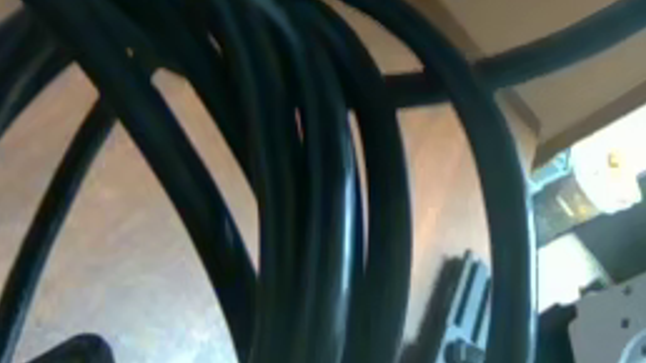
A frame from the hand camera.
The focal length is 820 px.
Of the surface at (431,163) and the surface at (41,341), which lies nearer to the camera? Format: JSON -> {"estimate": "surface at (41,341)"}
Need to know if the surface at (642,326) is further from the camera than the surface at (28,136). Format: JSON -> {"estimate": false}
If I'm looking through this camera, how far away is the surface at (98,279) (cm)? Format: JSON -> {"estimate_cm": 46.9}
Relative to the camera, is the surface at (446,234) nearer than the surface at (634,296)? Format: JSON -> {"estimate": false}
